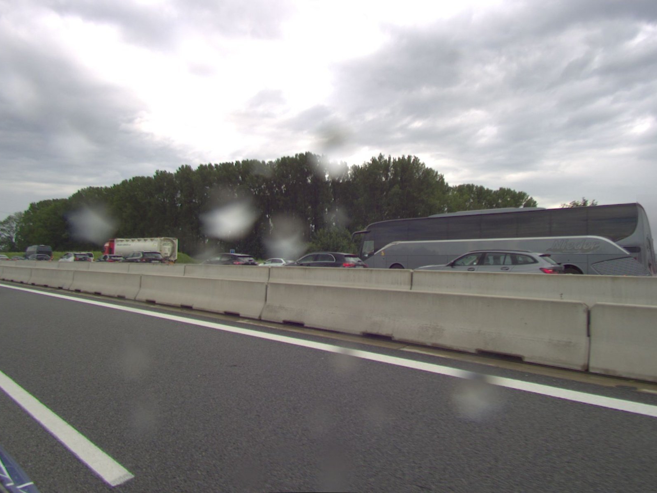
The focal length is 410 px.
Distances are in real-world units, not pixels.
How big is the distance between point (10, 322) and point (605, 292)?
13.0 m

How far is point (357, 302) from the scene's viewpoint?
7361 millimetres

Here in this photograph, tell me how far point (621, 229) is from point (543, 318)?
556 inches

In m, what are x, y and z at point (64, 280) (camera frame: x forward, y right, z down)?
(17.25, -11.33, 1.41)

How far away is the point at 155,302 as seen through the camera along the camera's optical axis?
38.7ft

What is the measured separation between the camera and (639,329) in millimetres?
4842

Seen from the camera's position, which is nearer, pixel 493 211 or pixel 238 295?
pixel 238 295

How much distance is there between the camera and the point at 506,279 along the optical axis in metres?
10.0

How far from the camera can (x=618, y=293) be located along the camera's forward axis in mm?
8625

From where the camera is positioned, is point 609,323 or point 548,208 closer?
point 609,323

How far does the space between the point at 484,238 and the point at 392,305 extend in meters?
14.4

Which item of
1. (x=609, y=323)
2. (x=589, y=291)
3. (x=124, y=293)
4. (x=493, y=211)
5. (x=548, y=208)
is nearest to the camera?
(x=609, y=323)

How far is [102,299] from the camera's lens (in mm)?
13905

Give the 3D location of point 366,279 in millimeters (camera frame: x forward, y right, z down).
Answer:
(12631, 1144, 999)

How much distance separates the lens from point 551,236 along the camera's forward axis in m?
18.0

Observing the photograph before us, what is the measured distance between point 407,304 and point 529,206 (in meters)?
14.5

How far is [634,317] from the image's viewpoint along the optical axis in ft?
16.0

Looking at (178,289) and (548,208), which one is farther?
(548,208)

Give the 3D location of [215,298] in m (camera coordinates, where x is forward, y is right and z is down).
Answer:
(10.15, -2.83, 1.25)

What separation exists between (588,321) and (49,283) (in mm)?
20739

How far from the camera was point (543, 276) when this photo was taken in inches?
375

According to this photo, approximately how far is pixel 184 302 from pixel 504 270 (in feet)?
29.5

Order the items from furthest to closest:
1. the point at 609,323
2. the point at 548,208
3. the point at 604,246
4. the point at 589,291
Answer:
the point at 548,208 → the point at 604,246 → the point at 589,291 → the point at 609,323
